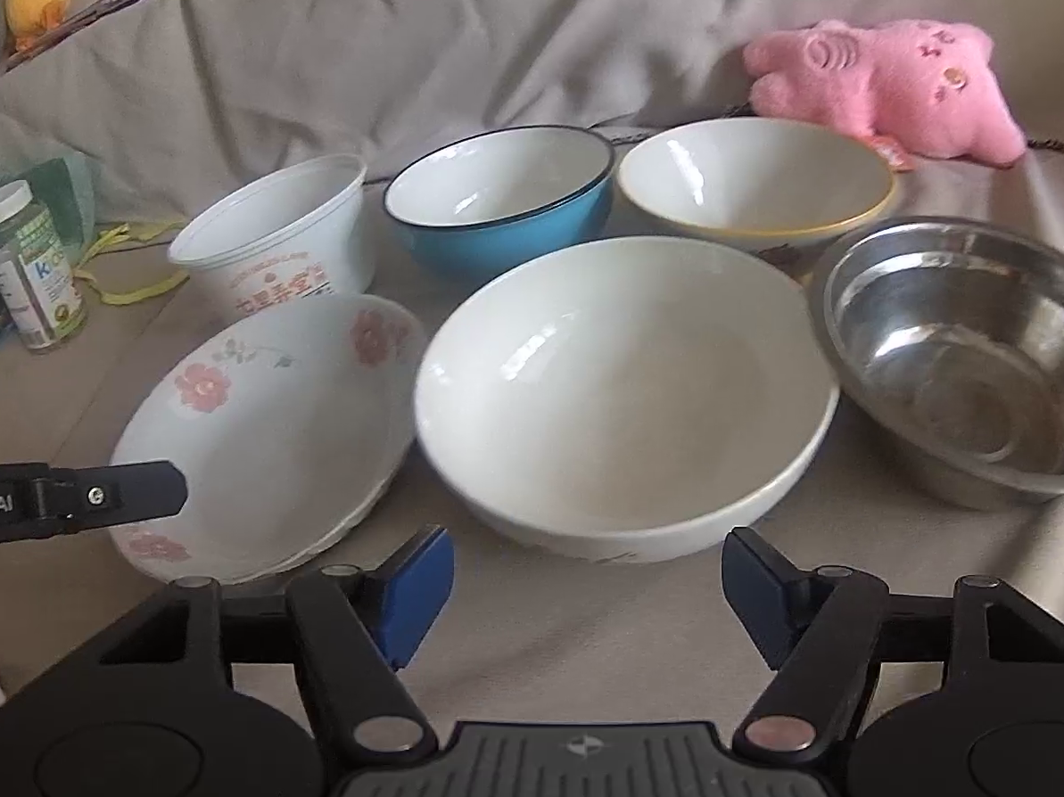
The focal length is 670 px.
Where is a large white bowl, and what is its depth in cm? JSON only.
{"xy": [621, 387], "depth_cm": 30.9}
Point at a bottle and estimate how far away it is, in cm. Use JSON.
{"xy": [32, 271], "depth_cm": 44.7}
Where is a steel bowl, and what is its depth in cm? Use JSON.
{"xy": [995, 360], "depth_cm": 28.8}
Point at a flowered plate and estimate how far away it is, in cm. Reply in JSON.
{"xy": [273, 423], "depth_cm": 33.6}
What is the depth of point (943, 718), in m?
0.054
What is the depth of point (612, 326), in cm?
30.7
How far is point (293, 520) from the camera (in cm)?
28.7
